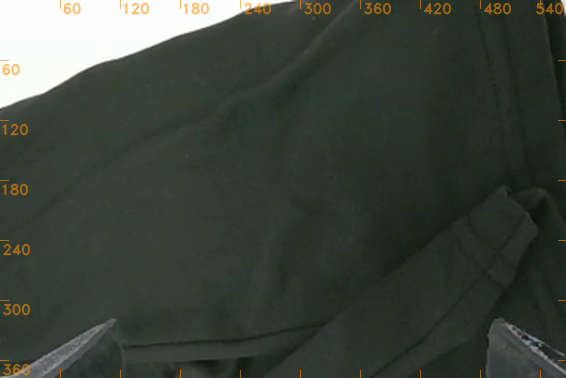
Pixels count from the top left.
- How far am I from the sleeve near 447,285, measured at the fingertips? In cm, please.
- 6.4 cm
